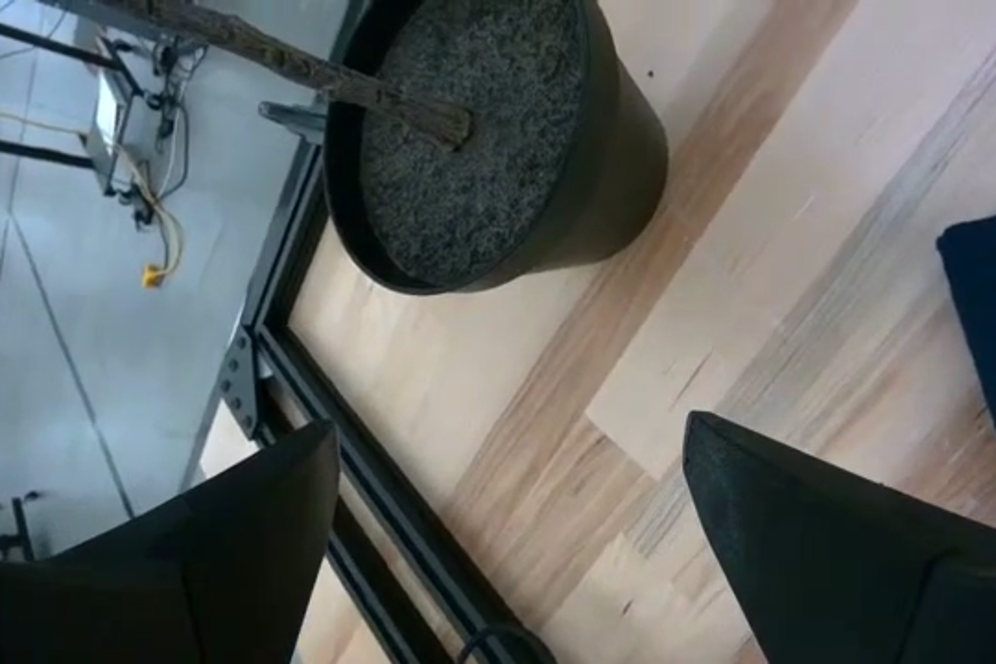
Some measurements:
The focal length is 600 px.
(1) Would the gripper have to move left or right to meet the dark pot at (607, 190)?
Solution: right
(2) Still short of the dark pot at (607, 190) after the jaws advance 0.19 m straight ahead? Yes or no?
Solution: No.
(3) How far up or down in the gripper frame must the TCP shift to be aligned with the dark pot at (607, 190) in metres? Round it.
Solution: up: 0.03
